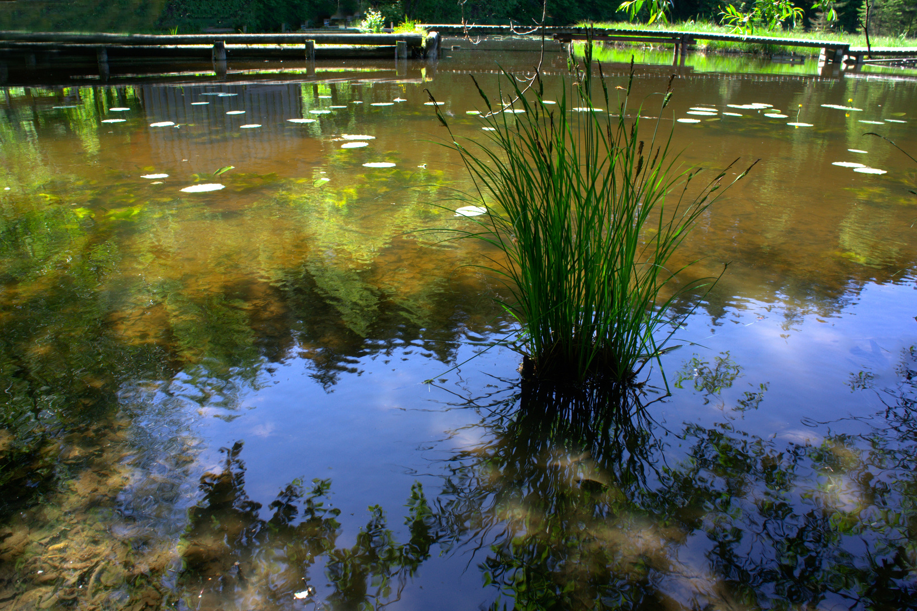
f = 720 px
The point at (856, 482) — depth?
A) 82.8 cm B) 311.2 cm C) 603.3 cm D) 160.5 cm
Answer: D) 160.5 cm
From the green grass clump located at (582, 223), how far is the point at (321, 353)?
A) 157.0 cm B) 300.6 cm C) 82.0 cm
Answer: C) 82.0 cm
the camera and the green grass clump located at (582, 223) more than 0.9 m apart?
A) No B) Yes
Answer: B) Yes
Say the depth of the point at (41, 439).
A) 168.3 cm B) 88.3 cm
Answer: A) 168.3 cm
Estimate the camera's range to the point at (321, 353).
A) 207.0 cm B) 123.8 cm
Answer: A) 207.0 cm
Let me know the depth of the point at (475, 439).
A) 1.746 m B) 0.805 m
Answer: A) 1.746 m
